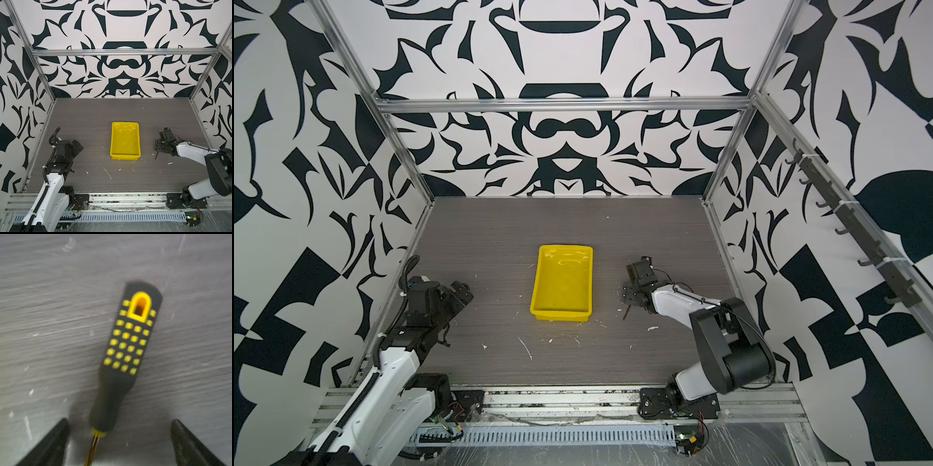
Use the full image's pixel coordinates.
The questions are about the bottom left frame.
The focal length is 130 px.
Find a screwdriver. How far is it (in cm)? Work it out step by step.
Location: (128, 346)
Opposite edges: (99, 369), (135, 380)
Size in the image = √((135 - 99)² + (380 - 369)²) = 38 px
Physical size ≈ 2.7 cm
Depth = focal length · physical size / size in the image = 130 · 2.7 / 38 = 9.2 cm
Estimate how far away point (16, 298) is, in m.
0.10
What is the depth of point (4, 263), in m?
0.10
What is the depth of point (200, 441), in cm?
7.0
